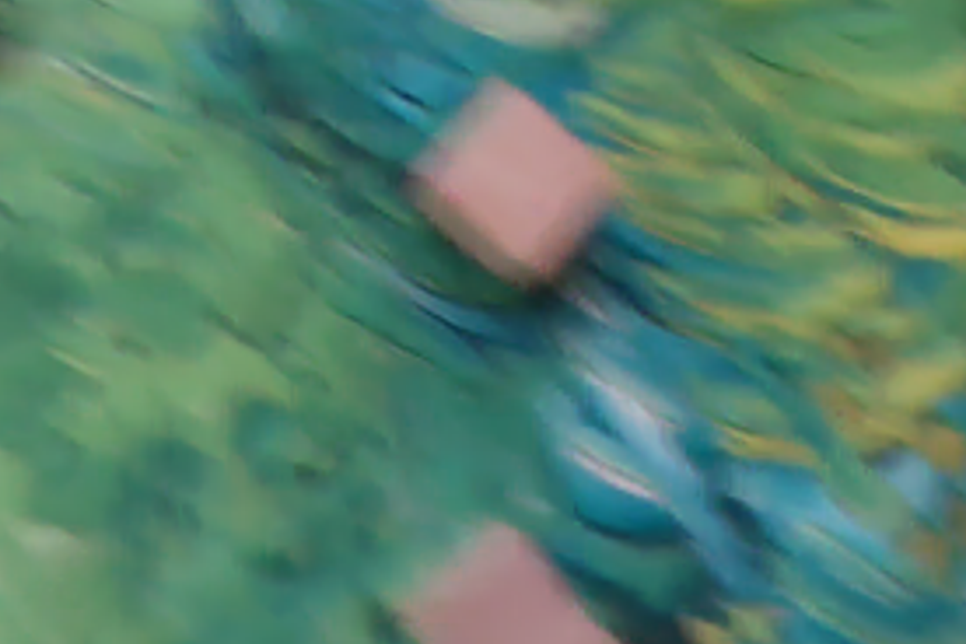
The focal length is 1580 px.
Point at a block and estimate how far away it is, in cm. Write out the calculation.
Position in the image: (512, 187)
Edges: (466, 247), (561, 130)
Apparent span = sqrt((561 - 466)^2 + (247 - 130)^2) = 151 px
Physical span ≈ 3.3 cm
Distance from the camera = focal length * physical span / apparent span = 1580 * 3.3 / 151 = 34.5 cm
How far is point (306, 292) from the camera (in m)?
0.354
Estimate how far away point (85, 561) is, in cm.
34.0
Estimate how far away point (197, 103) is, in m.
0.354
